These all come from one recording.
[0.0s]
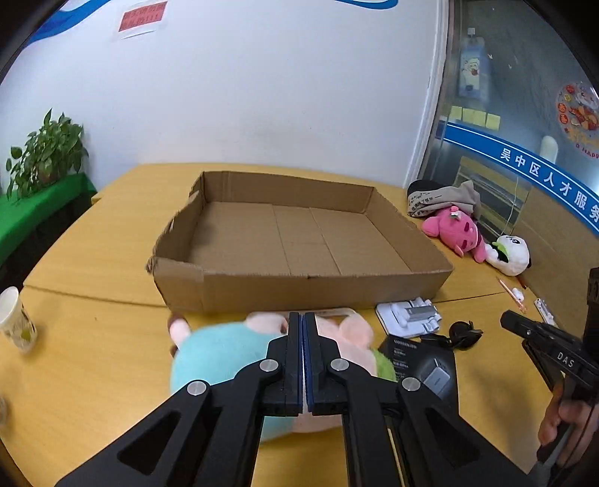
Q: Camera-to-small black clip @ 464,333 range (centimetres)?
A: About 28.0 centimetres
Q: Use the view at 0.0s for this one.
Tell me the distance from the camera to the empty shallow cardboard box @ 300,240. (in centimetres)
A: About 44.6 centimetres
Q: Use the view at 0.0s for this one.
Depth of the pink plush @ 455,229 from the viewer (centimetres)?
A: About 53.5 centimetres
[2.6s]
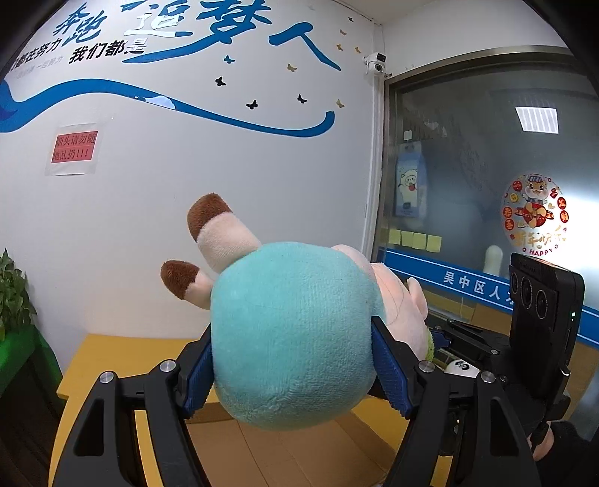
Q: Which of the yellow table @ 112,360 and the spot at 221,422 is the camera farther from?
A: The yellow table @ 112,360
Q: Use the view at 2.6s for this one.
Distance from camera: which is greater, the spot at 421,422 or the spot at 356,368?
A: The spot at 356,368
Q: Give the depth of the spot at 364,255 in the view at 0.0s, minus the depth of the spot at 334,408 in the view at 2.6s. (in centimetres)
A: 35.5 centimetres
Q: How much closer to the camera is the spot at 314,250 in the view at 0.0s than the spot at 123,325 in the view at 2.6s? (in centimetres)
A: 28.3 centimetres
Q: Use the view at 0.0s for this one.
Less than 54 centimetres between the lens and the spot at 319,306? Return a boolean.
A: True
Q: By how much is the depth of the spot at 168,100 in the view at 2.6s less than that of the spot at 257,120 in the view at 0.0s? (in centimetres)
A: 18.9 centimetres
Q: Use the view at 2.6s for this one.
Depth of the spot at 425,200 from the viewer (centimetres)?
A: About 97.4 centimetres
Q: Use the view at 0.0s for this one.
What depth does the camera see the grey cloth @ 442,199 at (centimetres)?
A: About 64.7 centimetres
